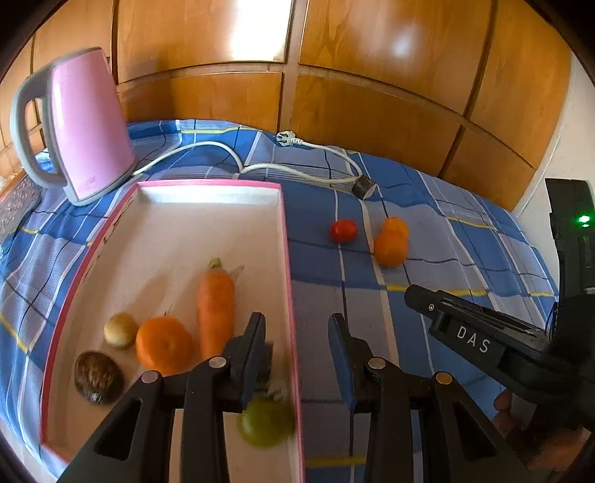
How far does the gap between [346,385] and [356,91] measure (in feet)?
1.473

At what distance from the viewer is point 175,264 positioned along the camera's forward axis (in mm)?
191

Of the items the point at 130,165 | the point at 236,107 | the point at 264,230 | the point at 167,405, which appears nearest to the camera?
the point at 167,405

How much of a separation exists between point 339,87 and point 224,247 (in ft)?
1.167

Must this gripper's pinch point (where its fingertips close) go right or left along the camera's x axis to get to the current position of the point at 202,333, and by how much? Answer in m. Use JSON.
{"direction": "left", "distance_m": 0.061}

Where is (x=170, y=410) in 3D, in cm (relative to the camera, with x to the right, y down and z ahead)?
(-4.7, 5.7, 6.2)

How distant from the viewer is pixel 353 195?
31.0 centimetres

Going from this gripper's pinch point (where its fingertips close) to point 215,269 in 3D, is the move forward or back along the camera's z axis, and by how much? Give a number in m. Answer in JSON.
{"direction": "forward", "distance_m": 0.040}

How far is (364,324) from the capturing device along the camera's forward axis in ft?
0.607

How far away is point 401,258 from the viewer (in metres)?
0.219

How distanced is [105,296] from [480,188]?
77.7 cm

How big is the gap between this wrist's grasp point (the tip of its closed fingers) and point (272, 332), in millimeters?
43

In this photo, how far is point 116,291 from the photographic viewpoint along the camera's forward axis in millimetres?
159

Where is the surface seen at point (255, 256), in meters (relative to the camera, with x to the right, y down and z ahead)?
(-0.037, -0.002, 0.212)

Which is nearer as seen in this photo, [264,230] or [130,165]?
[264,230]

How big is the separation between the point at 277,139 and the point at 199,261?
31.3 cm

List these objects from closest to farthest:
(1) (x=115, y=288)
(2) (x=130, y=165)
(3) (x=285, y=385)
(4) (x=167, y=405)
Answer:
(4) (x=167, y=405) → (3) (x=285, y=385) → (1) (x=115, y=288) → (2) (x=130, y=165)

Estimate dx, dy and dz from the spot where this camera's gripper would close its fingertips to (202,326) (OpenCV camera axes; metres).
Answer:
(-0.062, 0.010, 0.008)

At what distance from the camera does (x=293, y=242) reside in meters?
0.237

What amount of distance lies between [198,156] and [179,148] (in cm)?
4.9

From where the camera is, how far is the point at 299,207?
272 mm

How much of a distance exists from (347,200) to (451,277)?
169 millimetres

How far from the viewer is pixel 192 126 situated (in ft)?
1.168

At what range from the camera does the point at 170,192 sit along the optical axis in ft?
0.781

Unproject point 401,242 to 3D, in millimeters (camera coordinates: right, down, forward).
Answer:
(109, -17, 219)

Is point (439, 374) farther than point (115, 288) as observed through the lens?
No
